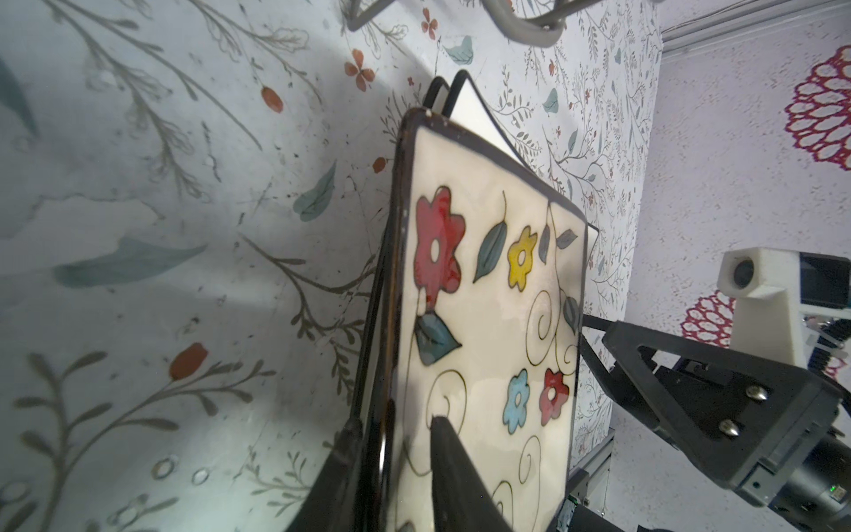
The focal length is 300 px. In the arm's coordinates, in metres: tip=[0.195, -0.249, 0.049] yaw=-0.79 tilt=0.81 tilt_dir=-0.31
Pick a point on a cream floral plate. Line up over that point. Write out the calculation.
Cream floral plate: at (488, 322)
Spot straight below the gripper: (324, 381)
Gap right in the picture ≈ 0.064 m
Gap up in the picture ≈ 0.019 m
Picture right, in the arm's axes = (cos(yaw), sin(yaw)) = (cos(-0.79), sin(-0.79)) = (0.704, -0.710)
Picture up, in the arm's axes = (-sin(yaw), cos(yaw)) = (0.710, 0.704)
Move = gap right × picture right + gap up × picture up = 0.064 × (0.704, -0.710) + 0.019 × (0.710, 0.704) = (0.059, -0.032) m
Target = tip + move = (0.195, -0.249) + (0.059, -0.032) = (0.254, -0.281) m
Length of the move = √(0.059² + (-0.032)²) = 0.067 m
Lined up to begin with (within 0.02 m)? 0.067 ≥ 0.02, so no
